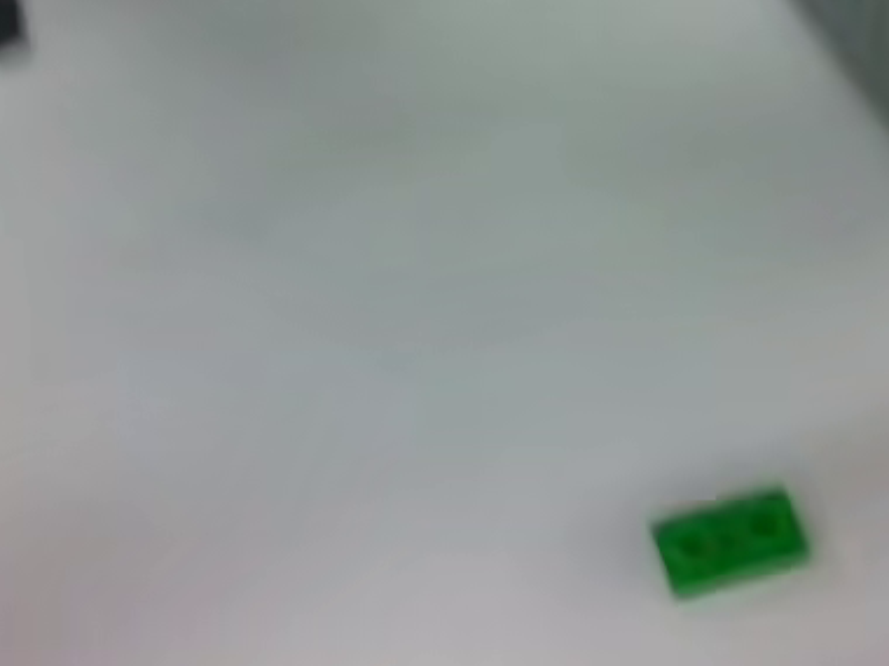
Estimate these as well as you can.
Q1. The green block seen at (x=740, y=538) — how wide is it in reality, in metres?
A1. Around 0.021 metres, I'd say.

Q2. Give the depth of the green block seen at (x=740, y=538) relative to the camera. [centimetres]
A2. 34.2 centimetres from the camera.

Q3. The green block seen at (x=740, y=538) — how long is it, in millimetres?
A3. Roughly 34 millimetres.

